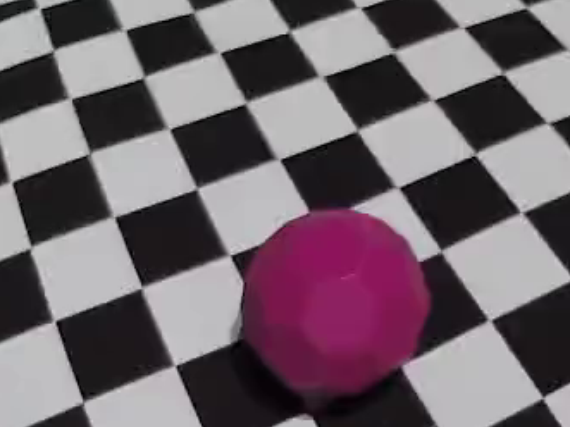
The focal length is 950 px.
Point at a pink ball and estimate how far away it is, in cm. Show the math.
Position in the image: (334, 300)
Endpoints: (261, 363), (407, 241)
Apparent size = √((407 - 261)² + (363 - 241)²) = 190 px
Real size ≈ 3.4 cm
Depth = focal length × real size / apparent size = 950 × 3.4 / 190 = 17.0 cm
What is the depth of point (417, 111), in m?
0.217
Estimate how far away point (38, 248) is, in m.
0.193
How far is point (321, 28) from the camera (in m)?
0.233
